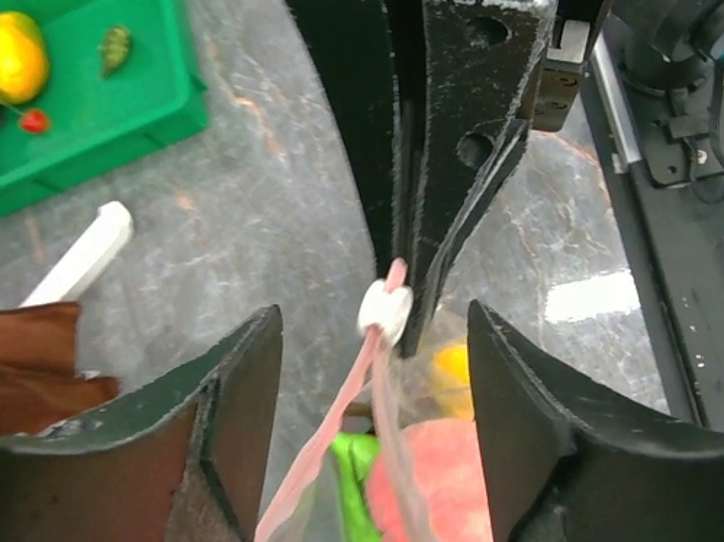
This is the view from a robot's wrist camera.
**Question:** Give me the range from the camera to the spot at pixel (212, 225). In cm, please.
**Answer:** 52.9 centimetres

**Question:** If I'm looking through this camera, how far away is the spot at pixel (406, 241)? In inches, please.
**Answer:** 6.0 inches

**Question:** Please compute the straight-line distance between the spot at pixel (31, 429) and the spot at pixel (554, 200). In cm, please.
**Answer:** 48.2 centimetres

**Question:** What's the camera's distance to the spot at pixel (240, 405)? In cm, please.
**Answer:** 10.5 centimetres

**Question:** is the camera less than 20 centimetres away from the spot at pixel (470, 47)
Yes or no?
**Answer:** Yes

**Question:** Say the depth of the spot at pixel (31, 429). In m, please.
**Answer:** 0.502 metres

